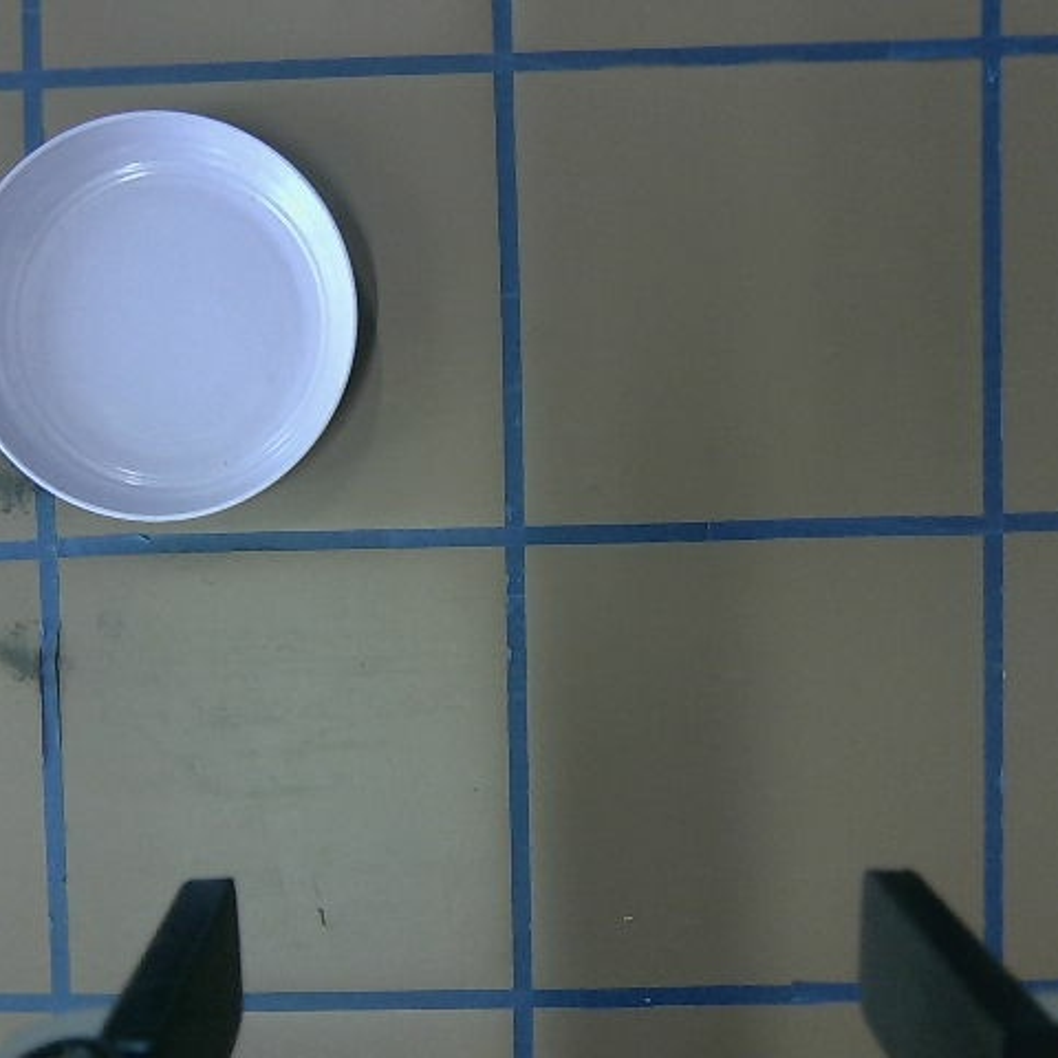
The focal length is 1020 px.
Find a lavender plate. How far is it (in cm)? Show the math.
Pixel: (153, 316)
Edge pixels: (52, 497), (257, 137)
Size in pixels = √((257 − 52)² + (497 − 137)²) = 414 px
True size ≈ 20.1 cm
Distance from the camera = focal length × true size / size in pixels = 1020 × 20.1 / 414 = 49.5 cm
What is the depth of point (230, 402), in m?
0.516
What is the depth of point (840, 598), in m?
0.513
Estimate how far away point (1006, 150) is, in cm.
50.6
